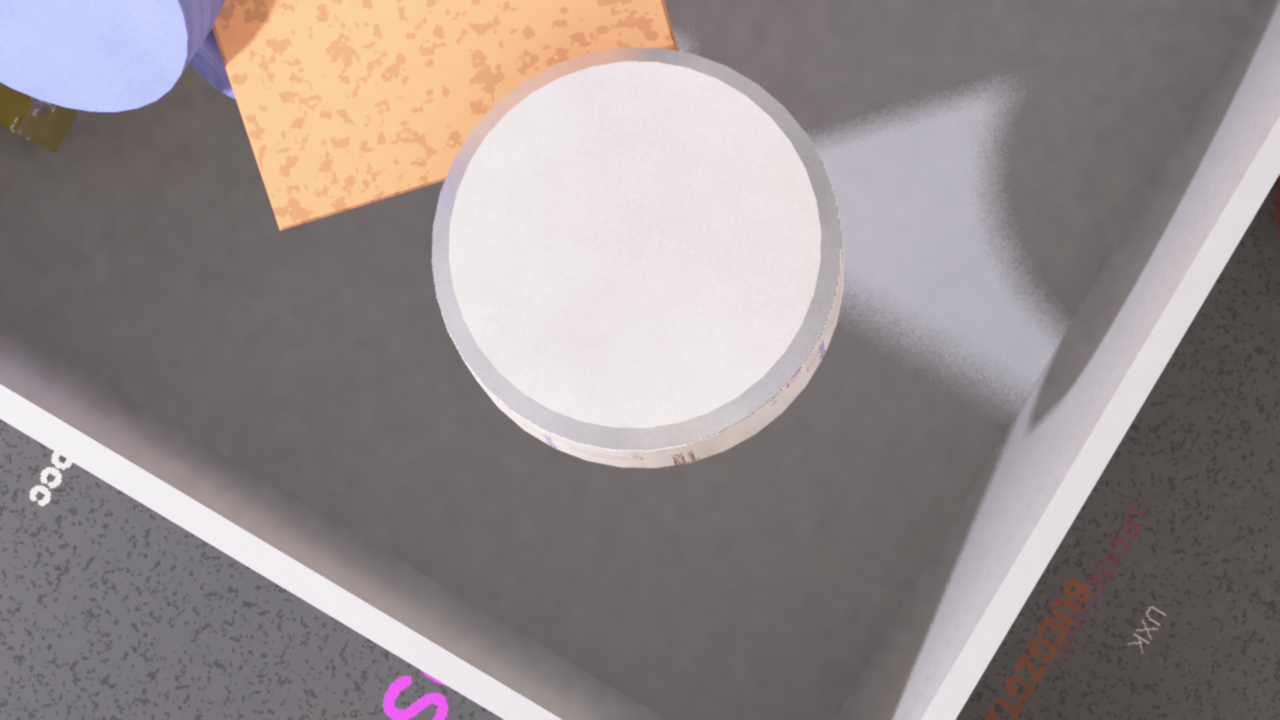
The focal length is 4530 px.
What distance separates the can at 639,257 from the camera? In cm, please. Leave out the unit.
93.2
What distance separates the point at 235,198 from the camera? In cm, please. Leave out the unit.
111.7
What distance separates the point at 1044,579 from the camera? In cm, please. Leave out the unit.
111.8
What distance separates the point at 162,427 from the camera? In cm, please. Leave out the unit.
107.9
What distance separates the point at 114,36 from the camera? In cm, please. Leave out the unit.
95.3
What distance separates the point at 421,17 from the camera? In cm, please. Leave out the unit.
96.4
